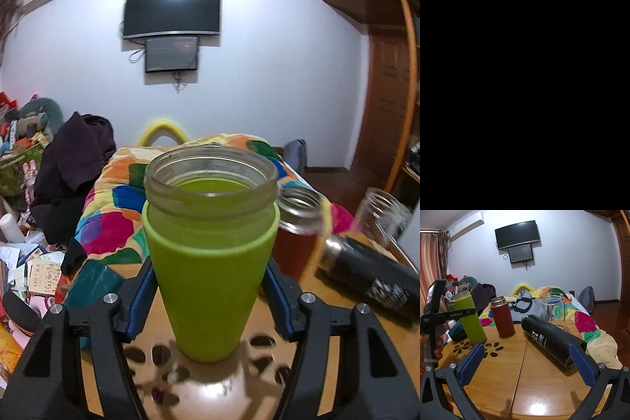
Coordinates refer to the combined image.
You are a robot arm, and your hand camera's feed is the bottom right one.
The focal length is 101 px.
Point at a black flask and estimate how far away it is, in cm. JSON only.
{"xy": [553, 339], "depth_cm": 19.3}
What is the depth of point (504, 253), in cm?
153.5
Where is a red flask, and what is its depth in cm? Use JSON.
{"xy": [503, 317], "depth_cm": 31.1}
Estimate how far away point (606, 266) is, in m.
1.37
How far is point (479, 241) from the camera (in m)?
1.42
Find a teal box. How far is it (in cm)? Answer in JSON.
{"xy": [456, 329], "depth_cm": 33.4}
